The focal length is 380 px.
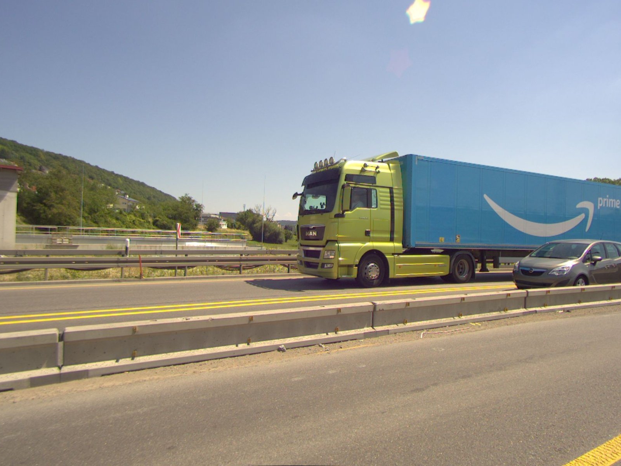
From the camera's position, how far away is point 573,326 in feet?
22.2

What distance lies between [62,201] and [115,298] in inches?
3220

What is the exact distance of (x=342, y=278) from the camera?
1261 centimetres

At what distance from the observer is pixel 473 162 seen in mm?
13574

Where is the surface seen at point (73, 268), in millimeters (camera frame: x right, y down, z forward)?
(-8279, 1193, 13045)

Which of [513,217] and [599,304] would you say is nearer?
[599,304]

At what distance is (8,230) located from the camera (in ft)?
67.5

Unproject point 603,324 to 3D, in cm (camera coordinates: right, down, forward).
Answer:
(521, 157, 697)

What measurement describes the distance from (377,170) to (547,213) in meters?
8.28

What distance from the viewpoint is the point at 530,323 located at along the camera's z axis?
22.6 feet

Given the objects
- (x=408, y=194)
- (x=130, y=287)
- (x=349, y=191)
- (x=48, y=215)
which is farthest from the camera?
(x=48, y=215)

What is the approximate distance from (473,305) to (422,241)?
5.53 m

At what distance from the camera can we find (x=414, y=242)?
1250 centimetres

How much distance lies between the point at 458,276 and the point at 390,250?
3.42 m

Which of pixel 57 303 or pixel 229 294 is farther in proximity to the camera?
pixel 229 294

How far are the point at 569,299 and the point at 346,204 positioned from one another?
5800 millimetres

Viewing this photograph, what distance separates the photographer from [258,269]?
15.9 metres

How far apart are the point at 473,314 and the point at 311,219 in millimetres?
6592

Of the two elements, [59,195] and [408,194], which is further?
[59,195]

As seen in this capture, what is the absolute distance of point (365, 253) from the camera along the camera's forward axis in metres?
11.4

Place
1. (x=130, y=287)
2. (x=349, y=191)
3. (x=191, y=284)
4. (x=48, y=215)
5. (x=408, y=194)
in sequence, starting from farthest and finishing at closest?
(x=48, y=215)
(x=408, y=194)
(x=349, y=191)
(x=191, y=284)
(x=130, y=287)

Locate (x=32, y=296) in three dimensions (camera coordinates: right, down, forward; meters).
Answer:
(-5.88, 1.29, 7.89)

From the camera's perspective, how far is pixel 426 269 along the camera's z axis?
12.7 metres
